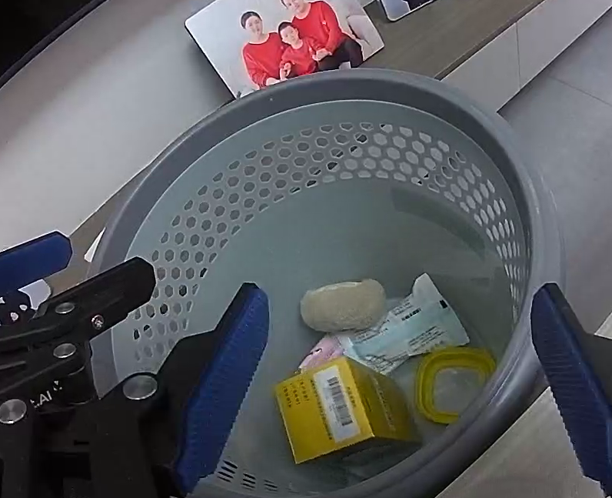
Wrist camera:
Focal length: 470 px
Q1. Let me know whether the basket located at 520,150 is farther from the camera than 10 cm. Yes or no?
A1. Yes.

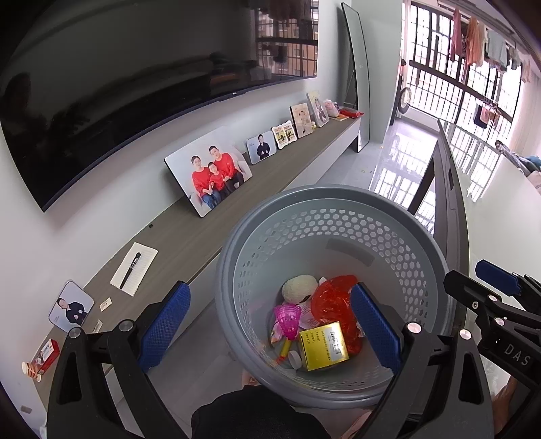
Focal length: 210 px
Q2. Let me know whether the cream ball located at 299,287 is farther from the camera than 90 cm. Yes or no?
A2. No.

